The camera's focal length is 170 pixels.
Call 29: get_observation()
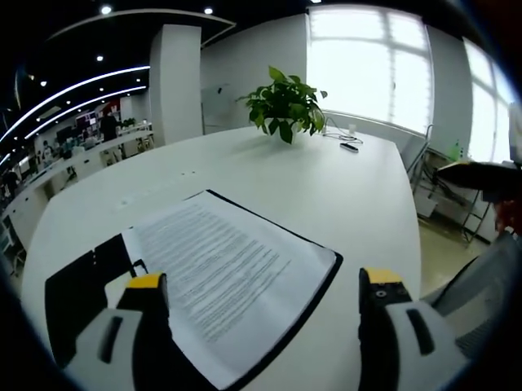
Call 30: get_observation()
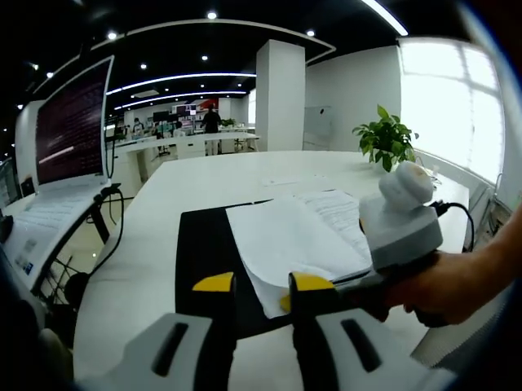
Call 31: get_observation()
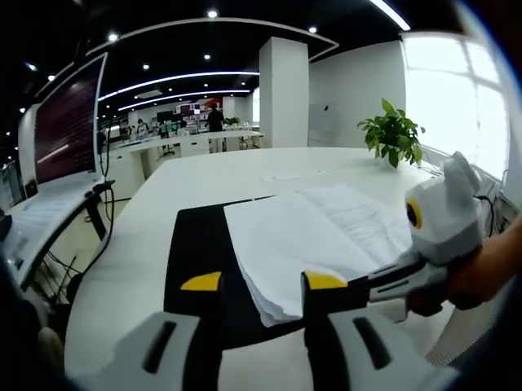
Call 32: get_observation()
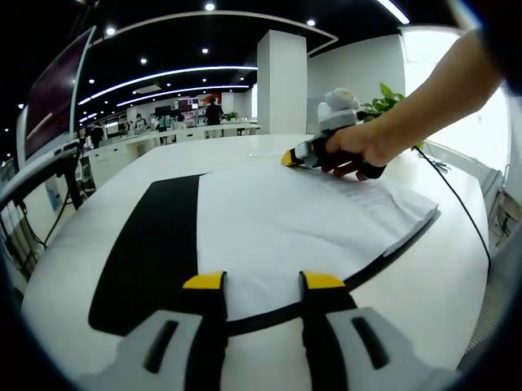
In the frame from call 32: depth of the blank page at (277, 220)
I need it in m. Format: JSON {"answer_m": 0.19}
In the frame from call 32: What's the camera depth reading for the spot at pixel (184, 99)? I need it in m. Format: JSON {"answer_m": 4.04}
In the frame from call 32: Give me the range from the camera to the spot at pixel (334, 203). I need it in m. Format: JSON {"answer_m": 0.21}
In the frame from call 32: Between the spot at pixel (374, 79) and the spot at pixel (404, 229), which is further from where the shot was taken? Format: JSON {"answer": "spot at pixel (374, 79)"}
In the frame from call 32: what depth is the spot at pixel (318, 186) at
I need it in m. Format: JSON {"answer_m": 0.26}
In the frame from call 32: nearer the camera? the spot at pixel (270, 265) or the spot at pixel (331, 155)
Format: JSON {"answer": "spot at pixel (270, 265)"}
